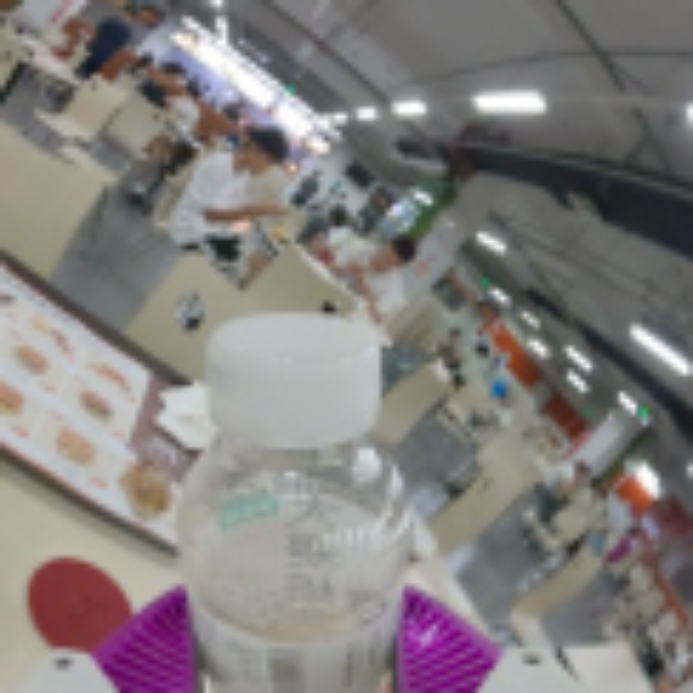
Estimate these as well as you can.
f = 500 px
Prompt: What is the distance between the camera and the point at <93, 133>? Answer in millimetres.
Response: I'd say 2965 millimetres.

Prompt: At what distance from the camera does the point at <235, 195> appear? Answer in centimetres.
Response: Somewhere near 247.1 centimetres.

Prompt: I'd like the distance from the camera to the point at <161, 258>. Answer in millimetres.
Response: I'd estimate 3657 millimetres.

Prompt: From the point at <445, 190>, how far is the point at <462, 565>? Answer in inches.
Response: Looks like 213.0 inches.

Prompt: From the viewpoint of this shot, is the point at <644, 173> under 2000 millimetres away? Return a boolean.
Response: false

